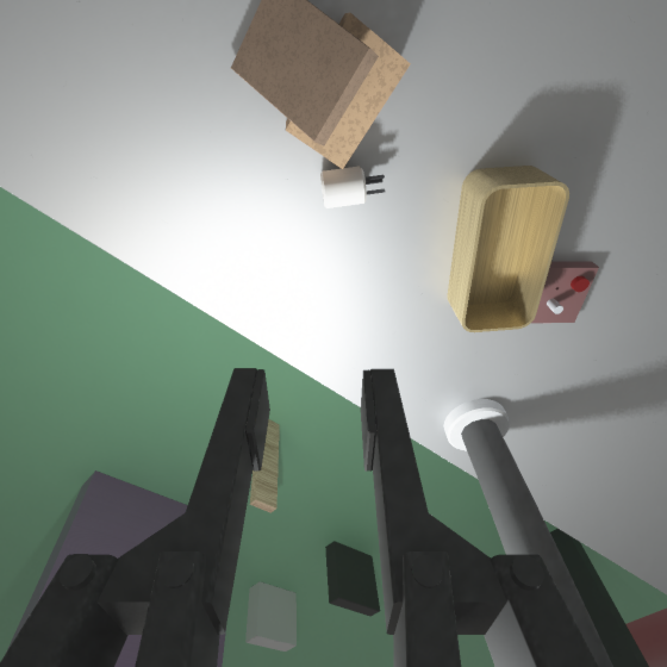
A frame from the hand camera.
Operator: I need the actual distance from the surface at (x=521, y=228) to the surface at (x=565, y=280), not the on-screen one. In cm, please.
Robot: approx. 8.5 centimetres
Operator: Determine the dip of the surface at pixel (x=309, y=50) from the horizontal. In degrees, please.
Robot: approx. 41°
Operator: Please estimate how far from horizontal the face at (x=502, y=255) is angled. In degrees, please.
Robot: approx. 0°
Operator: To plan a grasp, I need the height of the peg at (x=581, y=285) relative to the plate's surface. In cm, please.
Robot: approx. 0.8 centimetres
